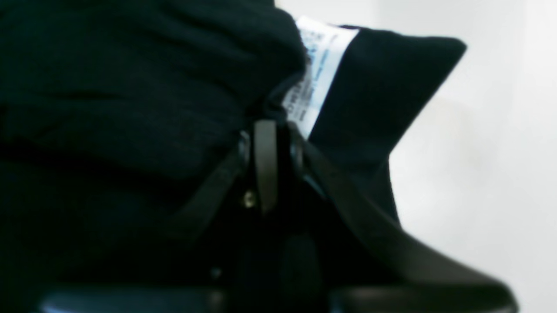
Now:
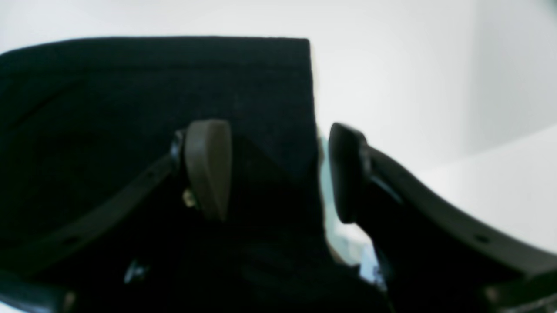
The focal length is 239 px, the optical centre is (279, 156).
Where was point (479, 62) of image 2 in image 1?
out of view
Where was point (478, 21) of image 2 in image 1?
out of view
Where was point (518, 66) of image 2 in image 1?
out of view
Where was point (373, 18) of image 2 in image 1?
out of view
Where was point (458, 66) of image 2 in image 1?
out of view
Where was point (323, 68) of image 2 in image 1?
out of view
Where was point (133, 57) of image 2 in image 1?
out of view
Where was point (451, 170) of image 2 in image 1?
out of view
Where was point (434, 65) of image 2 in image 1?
out of view
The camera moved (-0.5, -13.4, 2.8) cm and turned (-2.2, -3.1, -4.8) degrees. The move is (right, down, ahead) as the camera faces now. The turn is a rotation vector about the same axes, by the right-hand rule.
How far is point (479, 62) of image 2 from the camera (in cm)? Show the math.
In image 1: out of view, so can't triangulate
Depth ~ 12.7 cm
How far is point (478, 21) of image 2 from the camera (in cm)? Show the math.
In image 1: out of view, so can't triangulate
Depth ~ 13.0 cm
